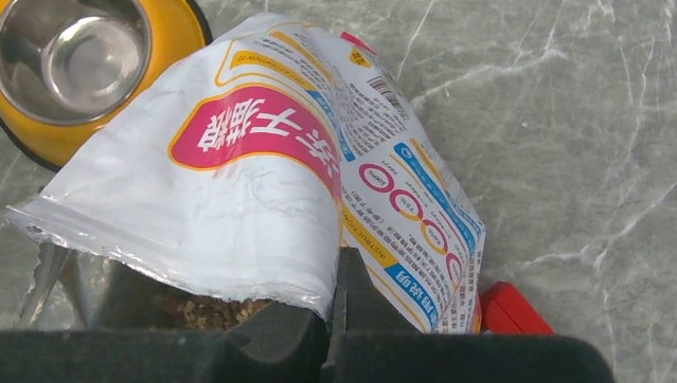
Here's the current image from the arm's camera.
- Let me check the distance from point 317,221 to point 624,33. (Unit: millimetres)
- 444 mm
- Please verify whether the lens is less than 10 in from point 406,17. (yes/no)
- no
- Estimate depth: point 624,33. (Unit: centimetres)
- 42.6 cm
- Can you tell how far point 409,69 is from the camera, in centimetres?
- 43.4 cm
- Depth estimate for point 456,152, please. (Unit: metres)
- 0.421 m
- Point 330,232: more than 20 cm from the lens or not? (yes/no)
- no
